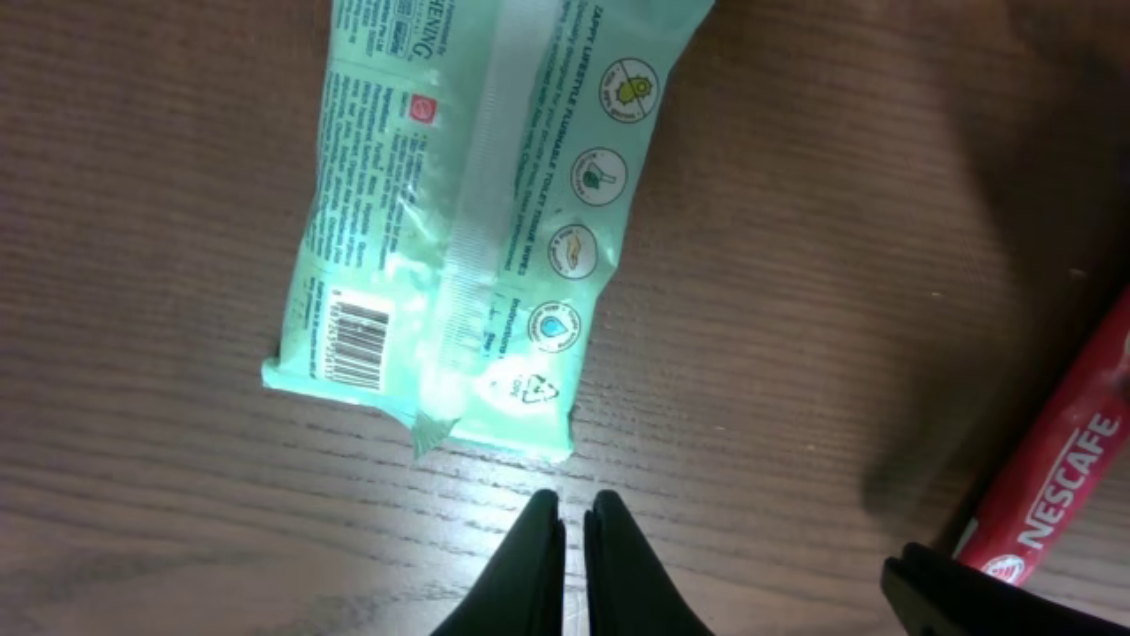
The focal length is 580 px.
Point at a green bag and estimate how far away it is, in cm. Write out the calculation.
Position in the image: (491, 96)
Endpoints: (318, 179), (623, 238)
Apparent span = √((623 - 318)² + (238 - 179)²) = 311 px
Real span ≈ 7.1 cm
Distance = focal length · real span / apparent span = 580 · 7.1 / 311 = 13.2 cm
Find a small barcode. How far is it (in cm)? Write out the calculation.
Position in the image: (355, 324)
Endpoints: (327, 337), (383, 343)
Apparent span = √((383 - 327)² + (343 - 337)²) = 56 px
Real span ≈ 1.4 cm
Distance = focal length · real span / apparent span = 580 · 1.4 / 56 = 14.5 cm
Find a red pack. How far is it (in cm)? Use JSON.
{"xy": [1077, 435], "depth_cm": 17.1}
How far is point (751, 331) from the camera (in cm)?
16.9
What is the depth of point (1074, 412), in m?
0.17
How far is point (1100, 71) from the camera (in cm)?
15.5
